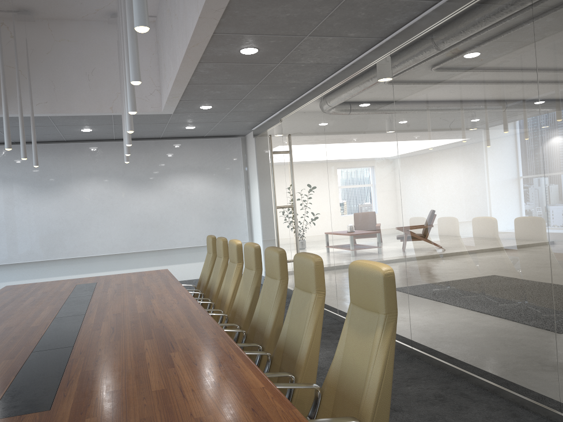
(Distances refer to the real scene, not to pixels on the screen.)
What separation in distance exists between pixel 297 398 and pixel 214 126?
801 centimetres

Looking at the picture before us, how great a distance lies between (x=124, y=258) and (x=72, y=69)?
15.3ft

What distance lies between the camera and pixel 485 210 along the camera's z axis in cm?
437

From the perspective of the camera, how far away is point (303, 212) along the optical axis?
342 inches

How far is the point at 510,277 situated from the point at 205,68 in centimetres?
417

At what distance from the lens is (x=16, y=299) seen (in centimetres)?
594

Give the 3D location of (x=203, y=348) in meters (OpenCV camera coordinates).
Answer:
(-0.49, 0.86, 3.20)

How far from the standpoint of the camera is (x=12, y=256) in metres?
10.6

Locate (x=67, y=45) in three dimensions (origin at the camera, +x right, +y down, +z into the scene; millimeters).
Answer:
(-3444, -2667, 8169)

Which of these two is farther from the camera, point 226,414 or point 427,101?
point 427,101

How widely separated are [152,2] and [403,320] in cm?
587

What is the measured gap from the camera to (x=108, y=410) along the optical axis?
2278 mm

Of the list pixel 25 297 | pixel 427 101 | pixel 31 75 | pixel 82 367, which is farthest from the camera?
pixel 31 75

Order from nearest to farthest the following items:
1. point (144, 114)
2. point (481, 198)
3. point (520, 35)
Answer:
point (520, 35) → point (481, 198) → point (144, 114)

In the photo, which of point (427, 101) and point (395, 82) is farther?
point (395, 82)

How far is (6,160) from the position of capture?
34.7 feet

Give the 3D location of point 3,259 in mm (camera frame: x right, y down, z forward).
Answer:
(-5763, 1014, 10521)

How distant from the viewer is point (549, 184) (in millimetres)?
3703

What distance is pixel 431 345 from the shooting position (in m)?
5.30

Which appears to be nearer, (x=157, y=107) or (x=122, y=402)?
(x=122, y=402)

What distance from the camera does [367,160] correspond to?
632cm

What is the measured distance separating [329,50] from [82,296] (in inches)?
157

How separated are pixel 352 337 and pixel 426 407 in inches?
70.5
